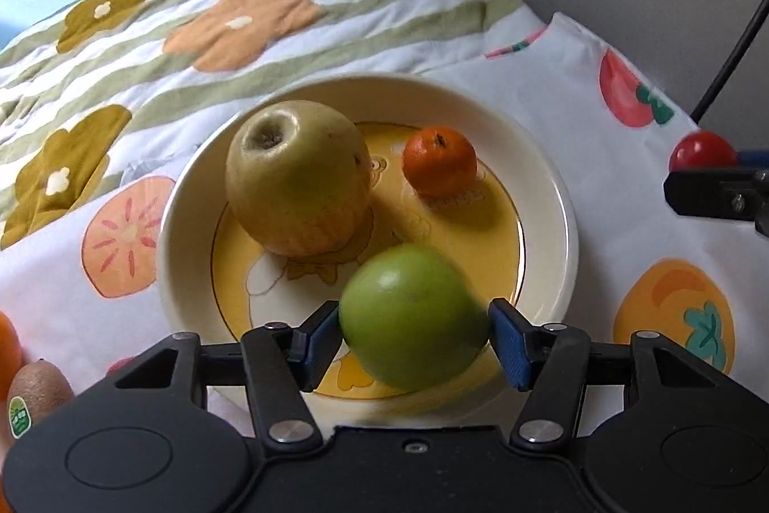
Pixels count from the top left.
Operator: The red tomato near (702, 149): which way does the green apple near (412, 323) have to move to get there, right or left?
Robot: Right
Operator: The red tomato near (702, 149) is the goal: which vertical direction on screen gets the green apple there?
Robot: Up
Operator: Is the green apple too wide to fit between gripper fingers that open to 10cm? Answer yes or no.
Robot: No
